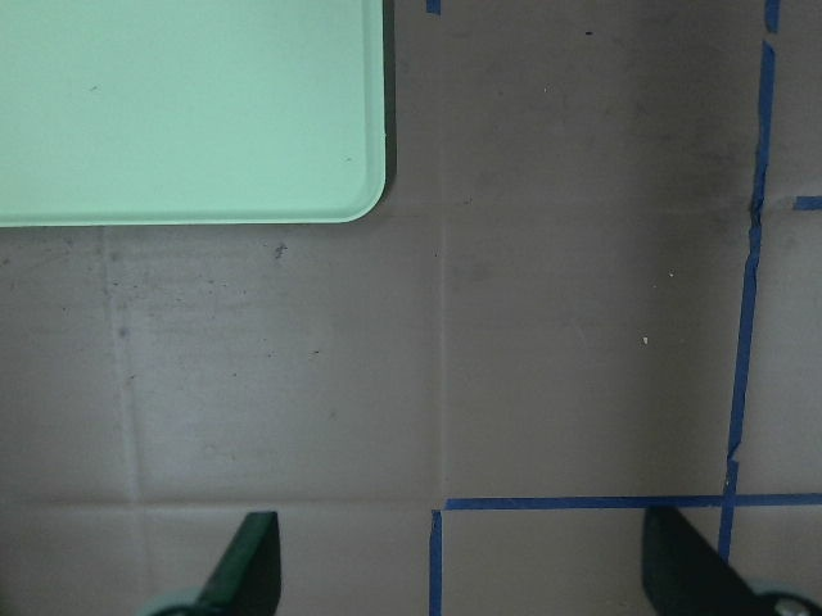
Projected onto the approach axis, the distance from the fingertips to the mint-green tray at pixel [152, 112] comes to 28.1 cm.
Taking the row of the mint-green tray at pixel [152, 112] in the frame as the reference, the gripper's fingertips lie below it.
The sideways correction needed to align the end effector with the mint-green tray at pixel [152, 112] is 20.0 cm to the left.
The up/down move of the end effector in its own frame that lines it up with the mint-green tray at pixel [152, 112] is 17.3 cm up.
